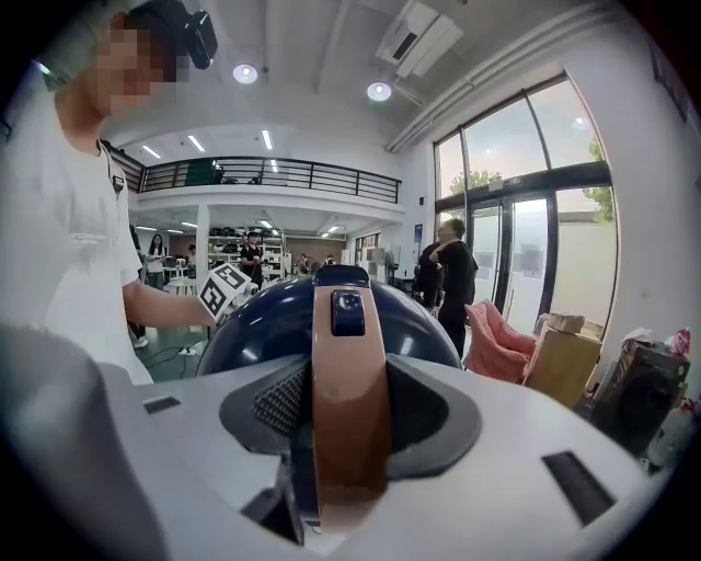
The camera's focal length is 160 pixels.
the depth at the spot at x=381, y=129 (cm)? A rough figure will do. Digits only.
421
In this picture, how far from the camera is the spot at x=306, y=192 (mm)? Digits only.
3840
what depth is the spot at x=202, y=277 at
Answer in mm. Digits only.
3240
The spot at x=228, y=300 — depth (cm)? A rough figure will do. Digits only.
25
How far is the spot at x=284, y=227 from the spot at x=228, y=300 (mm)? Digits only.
6872
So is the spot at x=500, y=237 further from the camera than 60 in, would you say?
Yes
